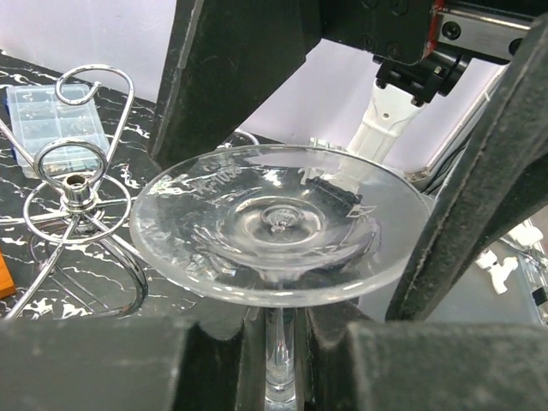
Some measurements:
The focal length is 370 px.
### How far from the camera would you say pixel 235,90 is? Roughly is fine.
approx. 11 cm

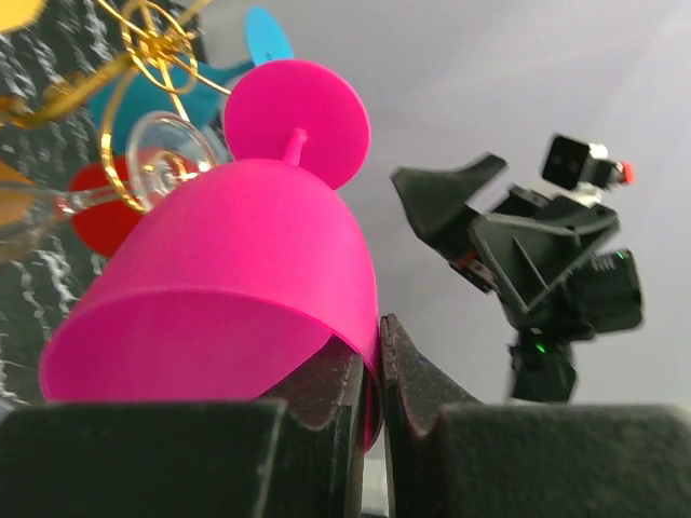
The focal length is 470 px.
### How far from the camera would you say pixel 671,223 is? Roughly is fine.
approx. 65 cm

